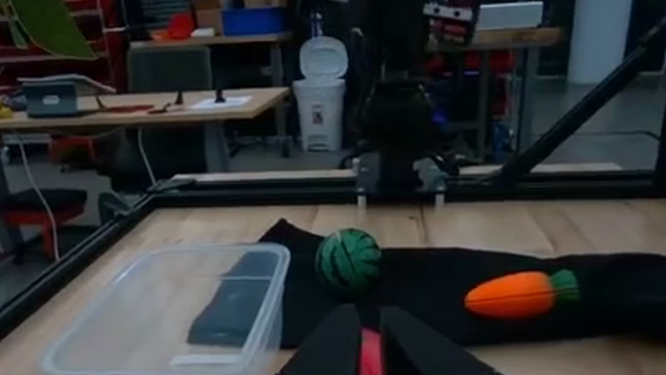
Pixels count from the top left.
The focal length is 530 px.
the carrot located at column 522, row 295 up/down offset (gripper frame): 138 millimetres down
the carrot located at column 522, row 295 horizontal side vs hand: Right
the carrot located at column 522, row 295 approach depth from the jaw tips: 310 millimetres
